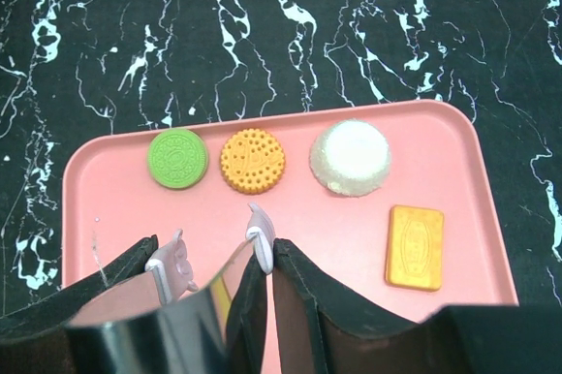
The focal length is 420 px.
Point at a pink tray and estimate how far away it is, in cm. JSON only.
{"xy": [453, 252], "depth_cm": 29.3}
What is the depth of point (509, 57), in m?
0.328
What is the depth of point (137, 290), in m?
0.109
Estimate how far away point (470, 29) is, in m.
0.336
